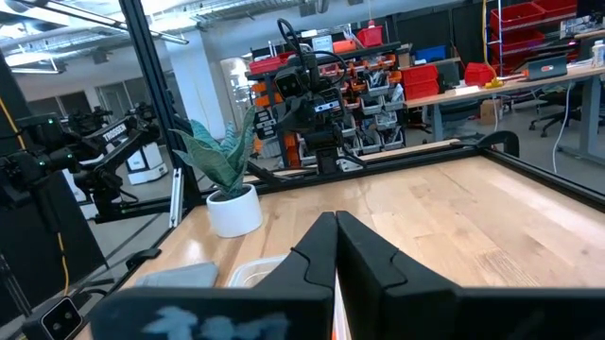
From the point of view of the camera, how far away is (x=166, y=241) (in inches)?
24.54

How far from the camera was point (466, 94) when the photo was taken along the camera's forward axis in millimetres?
2128

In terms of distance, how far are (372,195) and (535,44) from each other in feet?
12.510

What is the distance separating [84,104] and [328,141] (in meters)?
5.170

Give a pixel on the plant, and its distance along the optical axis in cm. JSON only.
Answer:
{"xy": [222, 161], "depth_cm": 53.0}

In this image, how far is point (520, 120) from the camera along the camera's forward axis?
3482mm

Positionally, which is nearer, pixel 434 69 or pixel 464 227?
pixel 464 227

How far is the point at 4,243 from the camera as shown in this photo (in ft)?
6.277

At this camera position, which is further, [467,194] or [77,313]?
[467,194]

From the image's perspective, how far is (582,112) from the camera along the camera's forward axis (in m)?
2.367

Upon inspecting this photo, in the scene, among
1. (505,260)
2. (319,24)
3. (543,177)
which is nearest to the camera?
(505,260)

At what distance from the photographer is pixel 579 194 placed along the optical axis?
17.87 inches

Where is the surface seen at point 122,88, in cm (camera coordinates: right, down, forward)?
(-270.6, -123.4, 452.2)

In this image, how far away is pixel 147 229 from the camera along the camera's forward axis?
305.8 cm

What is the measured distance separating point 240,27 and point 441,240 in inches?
197.76

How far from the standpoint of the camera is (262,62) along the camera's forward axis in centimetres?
257.6

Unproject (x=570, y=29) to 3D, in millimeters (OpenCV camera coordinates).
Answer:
(2770, -1471, 3156)

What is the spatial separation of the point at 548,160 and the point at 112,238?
13.119 ft
